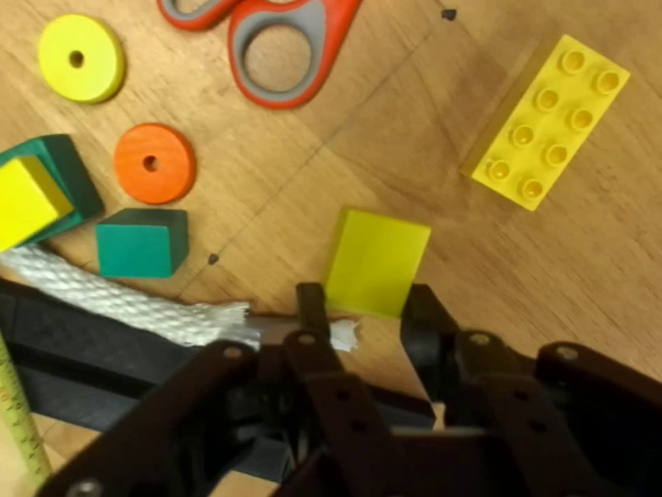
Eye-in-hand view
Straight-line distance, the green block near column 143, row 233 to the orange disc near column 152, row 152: 0.040 m.
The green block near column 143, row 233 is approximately 0.041 m in width.
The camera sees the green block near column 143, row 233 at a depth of 0.218 m.
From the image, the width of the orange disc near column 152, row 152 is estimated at 0.038 m.
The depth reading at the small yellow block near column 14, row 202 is 0.205 m.
